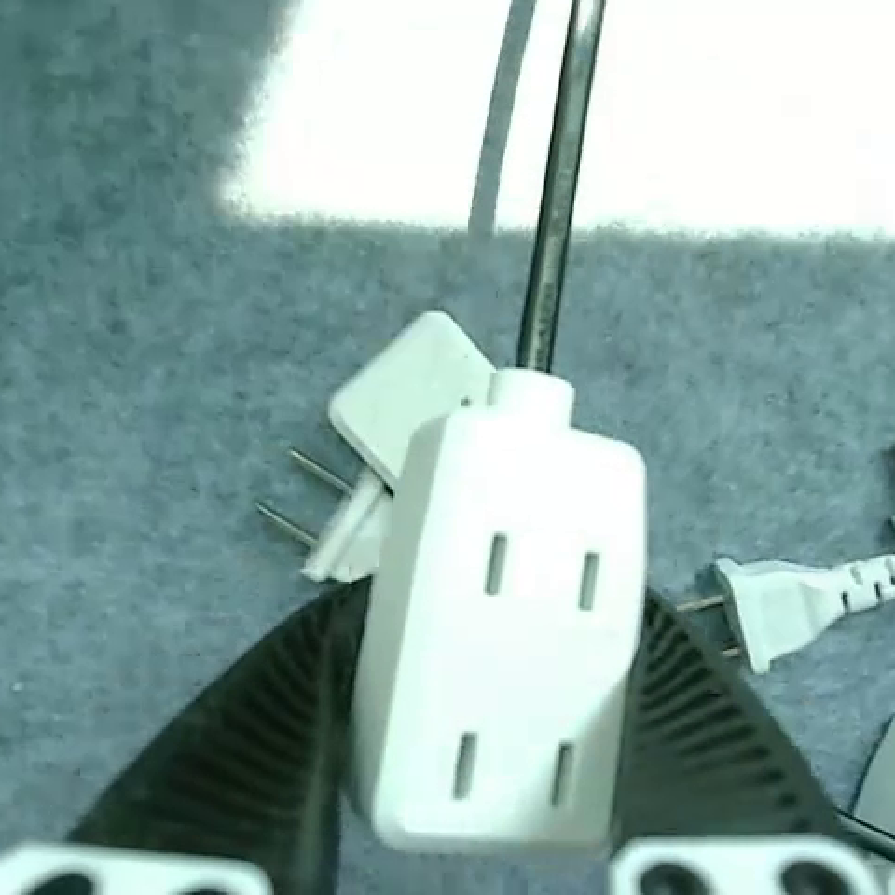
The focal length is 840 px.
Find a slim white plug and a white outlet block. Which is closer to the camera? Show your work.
Slim white plug: at (795, 601), depth ≈ 19.2 cm
White outlet block: at (506, 709), depth ≈ 9.9 cm
Compare the depths: 9.9 < 19.2
Answer: white outlet block
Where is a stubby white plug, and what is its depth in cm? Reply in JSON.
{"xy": [403, 399], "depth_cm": 16.6}
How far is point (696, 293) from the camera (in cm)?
19.2
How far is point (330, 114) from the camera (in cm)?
17.6
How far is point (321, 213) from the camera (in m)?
0.18
